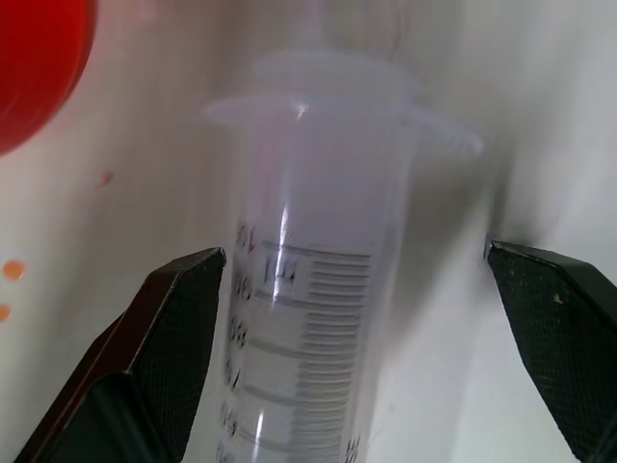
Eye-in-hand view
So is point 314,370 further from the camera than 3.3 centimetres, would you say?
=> yes
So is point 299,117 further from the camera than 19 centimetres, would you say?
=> no
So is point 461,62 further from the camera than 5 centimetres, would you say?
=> yes
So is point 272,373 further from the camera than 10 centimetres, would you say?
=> no
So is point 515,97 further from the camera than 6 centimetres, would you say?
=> yes
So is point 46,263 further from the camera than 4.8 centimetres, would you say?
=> yes
